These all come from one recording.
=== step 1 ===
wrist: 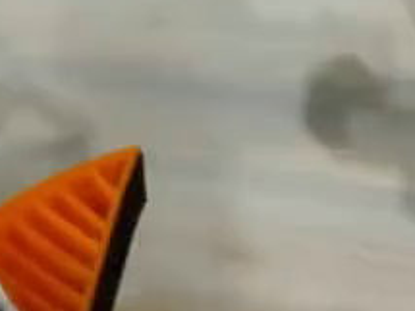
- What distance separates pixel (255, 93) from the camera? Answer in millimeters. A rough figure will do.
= 391
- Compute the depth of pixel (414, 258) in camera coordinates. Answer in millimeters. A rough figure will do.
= 385
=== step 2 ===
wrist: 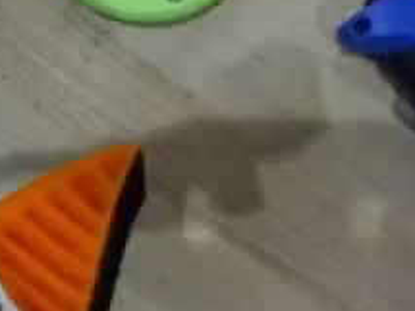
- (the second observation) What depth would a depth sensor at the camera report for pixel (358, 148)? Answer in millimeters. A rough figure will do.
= 315
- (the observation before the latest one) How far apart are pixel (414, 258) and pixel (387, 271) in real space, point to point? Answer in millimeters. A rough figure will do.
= 18
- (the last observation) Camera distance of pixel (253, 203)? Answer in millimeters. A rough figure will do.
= 313
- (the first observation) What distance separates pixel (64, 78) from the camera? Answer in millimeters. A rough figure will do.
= 428
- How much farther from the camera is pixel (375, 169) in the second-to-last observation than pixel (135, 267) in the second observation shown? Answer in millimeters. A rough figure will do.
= 67
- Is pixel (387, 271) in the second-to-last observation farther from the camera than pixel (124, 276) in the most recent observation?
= Yes.
